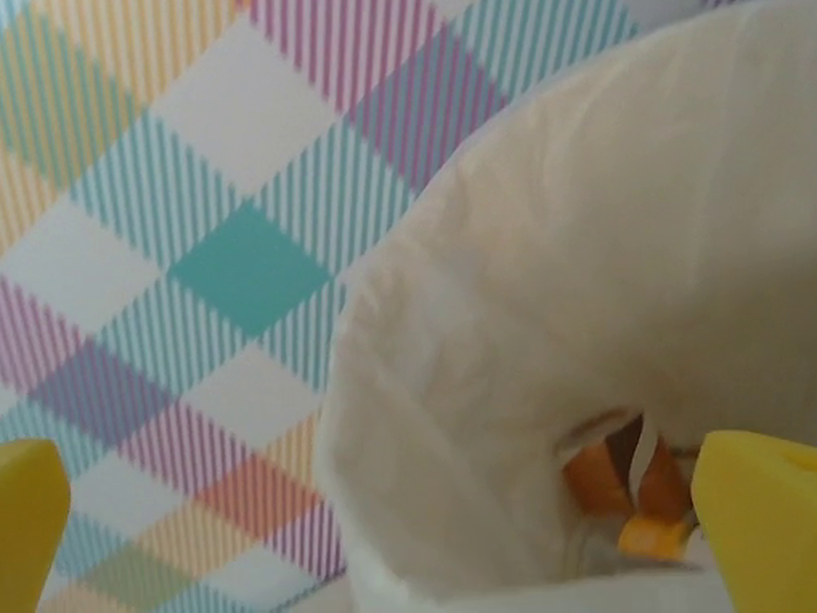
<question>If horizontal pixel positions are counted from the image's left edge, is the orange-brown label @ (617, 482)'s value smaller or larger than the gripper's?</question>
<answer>larger</answer>
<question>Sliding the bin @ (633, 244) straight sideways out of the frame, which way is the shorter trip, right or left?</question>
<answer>right</answer>
